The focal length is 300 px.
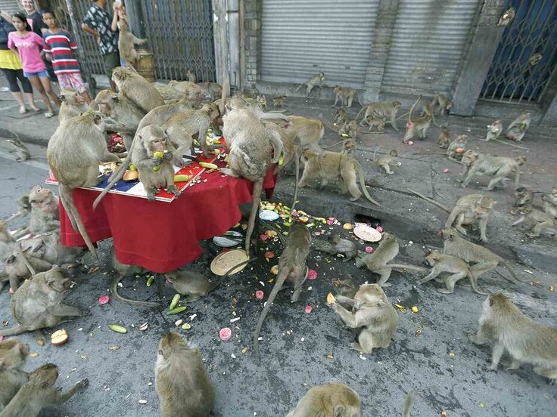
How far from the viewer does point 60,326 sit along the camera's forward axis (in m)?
3.55

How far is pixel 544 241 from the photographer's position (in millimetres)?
4652

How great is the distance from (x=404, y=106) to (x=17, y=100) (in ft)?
40.8

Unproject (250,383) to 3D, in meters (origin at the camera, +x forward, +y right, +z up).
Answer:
(3.09, -0.29, -1.81)

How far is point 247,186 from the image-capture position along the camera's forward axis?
12.2 feet

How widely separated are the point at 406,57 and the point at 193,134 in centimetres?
860

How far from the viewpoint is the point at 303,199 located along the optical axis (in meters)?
5.71

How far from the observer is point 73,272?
431cm

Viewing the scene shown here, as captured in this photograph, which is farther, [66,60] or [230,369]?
[66,60]

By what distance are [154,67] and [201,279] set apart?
11142 millimetres

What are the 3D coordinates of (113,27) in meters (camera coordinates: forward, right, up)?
(8.21, -4.55, 4.99)

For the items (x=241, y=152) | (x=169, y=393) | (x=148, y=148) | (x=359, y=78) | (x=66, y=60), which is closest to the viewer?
(x=169, y=393)

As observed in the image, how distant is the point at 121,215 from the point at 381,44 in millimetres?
9442

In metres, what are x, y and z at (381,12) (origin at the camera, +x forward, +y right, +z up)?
(8.92, 3.07, 5.84)

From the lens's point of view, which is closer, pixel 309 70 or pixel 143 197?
pixel 143 197

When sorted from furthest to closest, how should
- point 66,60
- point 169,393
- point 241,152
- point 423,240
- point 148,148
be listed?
1. point 66,60
2. point 423,240
3. point 241,152
4. point 148,148
5. point 169,393

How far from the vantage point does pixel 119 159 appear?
3.58 meters

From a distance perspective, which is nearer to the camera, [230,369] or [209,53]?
[230,369]

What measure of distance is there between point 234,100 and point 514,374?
15.4 ft

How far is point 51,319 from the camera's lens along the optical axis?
134 inches

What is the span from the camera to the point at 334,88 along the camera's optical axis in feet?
34.1

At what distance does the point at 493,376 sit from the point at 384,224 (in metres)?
2.64

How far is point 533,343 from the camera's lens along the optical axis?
2.97 meters
